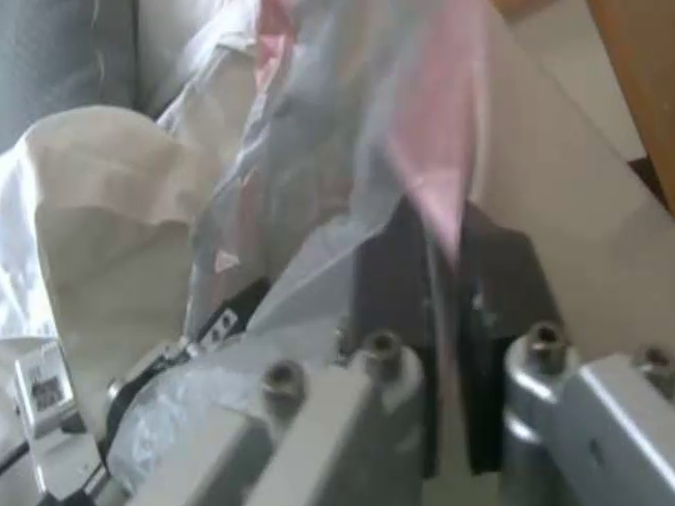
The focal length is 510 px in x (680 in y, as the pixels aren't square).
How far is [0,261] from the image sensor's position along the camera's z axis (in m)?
0.45

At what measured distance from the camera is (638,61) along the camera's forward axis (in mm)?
371

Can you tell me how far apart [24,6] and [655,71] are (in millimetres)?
726

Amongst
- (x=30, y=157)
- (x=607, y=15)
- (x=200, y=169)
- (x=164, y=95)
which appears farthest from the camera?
(x=164, y=95)

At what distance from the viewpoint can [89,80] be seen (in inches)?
26.46

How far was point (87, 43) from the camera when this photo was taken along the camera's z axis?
26.34 inches

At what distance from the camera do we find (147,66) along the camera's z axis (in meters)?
0.77

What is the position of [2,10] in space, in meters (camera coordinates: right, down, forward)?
(-0.428, -0.235, 0.677)

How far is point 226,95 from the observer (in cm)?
68.5

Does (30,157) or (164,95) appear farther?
(164,95)

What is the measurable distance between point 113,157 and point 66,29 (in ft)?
0.86

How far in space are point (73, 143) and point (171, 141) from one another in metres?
0.11

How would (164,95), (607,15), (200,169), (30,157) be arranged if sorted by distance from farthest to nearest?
(164,95), (200,169), (30,157), (607,15)

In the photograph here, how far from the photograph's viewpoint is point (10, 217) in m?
0.43

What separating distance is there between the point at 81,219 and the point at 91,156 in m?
0.04

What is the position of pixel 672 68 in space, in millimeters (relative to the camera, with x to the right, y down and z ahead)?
(304, -125, 419)

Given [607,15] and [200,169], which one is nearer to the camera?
[607,15]

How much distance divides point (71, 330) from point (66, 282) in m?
0.03

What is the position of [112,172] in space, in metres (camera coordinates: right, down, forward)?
(-0.205, -0.056, 0.482)

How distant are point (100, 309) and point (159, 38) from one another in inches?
14.61

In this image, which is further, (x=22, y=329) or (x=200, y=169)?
(x=200, y=169)

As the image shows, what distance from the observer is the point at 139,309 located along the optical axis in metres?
0.54

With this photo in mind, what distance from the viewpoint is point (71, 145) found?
1.506ft
